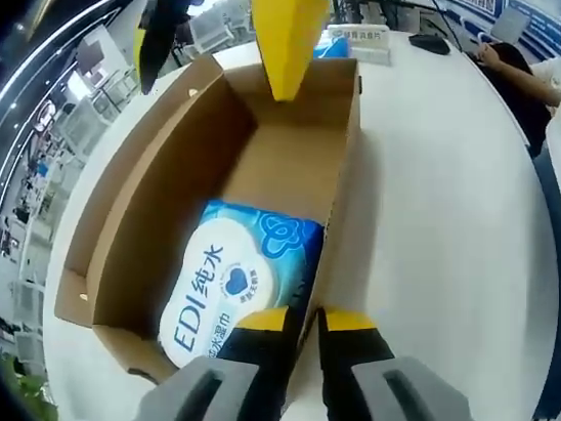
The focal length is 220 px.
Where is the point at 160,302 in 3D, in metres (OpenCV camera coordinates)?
(-0.121, 0.089, 0.176)

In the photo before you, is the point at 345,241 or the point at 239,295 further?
the point at 345,241

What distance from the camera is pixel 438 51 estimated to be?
0.909 ft

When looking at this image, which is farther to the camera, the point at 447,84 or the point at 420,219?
the point at 447,84

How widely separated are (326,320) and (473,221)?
0.573 feet

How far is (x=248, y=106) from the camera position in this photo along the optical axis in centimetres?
24.9

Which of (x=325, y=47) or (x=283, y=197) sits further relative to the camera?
(x=325, y=47)

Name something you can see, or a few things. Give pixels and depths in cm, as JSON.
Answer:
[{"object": "brown cardboard shoe box", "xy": [269, 158], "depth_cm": 24.3}, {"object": "table", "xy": [442, 201], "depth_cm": 16.3}, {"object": "small white label box", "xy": [363, 34], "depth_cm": 28.1}]

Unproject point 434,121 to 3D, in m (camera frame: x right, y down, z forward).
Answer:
(0.192, -0.115, 0.206)

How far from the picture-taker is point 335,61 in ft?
0.538

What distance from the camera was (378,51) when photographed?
273 mm

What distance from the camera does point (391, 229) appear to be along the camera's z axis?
0.168 m

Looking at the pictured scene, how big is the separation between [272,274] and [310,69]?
0.187m

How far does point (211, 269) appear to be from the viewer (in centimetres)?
13.0

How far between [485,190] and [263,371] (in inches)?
9.88

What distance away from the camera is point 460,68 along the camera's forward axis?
0.248m

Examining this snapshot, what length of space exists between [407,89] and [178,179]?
327mm

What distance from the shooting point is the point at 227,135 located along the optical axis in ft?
0.797
